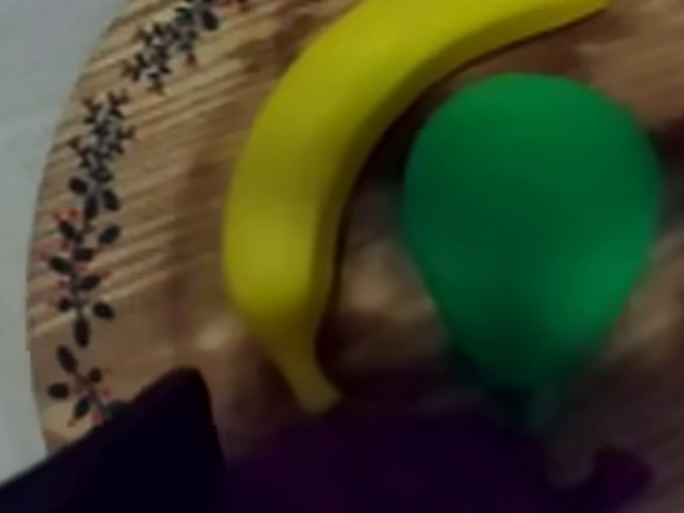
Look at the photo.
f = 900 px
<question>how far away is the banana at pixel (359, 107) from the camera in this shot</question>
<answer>23.0 centimeters.</answer>
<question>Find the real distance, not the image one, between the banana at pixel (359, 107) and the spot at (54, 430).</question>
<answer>13.4 centimeters.</answer>
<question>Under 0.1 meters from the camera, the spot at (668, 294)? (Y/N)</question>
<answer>N.</answer>
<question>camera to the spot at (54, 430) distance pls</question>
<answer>26.1 centimeters.</answer>
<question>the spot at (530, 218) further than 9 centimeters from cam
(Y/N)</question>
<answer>Y.</answer>
